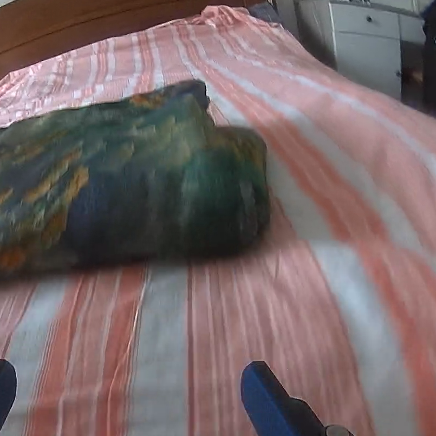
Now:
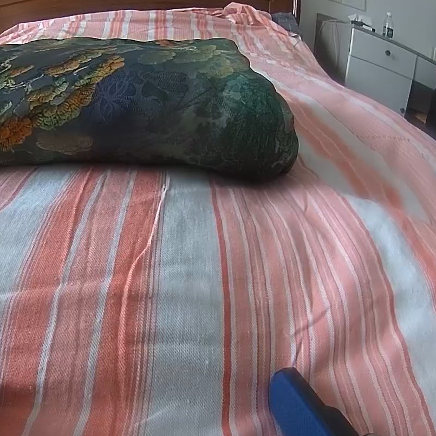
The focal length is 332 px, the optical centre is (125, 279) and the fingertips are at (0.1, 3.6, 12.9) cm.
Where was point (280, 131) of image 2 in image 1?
[240, 212]
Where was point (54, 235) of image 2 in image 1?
[57, 349]
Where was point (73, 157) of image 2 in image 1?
[67, 268]
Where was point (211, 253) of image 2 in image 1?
[180, 347]
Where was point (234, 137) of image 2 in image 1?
[199, 228]
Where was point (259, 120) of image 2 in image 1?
[218, 207]
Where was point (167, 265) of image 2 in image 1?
[142, 365]
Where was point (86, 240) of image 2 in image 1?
[81, 351]
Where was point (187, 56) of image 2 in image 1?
[145, 148]
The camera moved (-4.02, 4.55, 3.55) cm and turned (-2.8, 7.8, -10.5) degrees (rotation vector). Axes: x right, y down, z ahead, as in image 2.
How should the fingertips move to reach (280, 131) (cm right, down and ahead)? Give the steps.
Same point in image 1: (240, 212)
Lens distortion: too large to triangulate
Depth by eye ≈ 18.3 cm
Right of the camera ≈ 10.1 cm
Down from the camera ≈ -9.6 cm
From the fingertips = (right, down, depth) − fingertips = (10.1, -9.6, 18.3) − (0.1, 3.6, 12.9) = (10.0, -13.2, 5.4) cm
Between the fingers? no
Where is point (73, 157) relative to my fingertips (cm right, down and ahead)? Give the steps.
Same point in image 1: (67, 268)
Lens distortion: too large to triangulate
Depth by eye ≈ 20.3 cm
Right of the camera ≈ -3.3 cm
Down from the camera ≈ -7.9 cm
From the fingertips = (right, down, depth) − fingertips = (-3.3, -7.9, 20.3) − (0.1, 3.6, 12.9) = (-3.4, -11.5, 7.4) cm
Between the fingers? no
